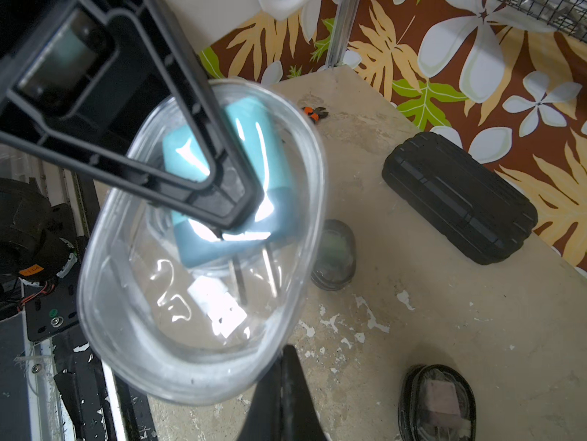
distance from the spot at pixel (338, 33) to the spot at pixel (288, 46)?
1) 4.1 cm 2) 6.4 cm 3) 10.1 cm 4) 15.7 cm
4) 15.7 cm
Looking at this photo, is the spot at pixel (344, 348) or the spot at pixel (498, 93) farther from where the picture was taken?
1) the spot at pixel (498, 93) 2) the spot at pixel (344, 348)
1) the spot at pixel (498, 93)
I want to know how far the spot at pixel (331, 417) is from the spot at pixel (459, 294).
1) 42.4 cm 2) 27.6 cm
2) 27.6 cm
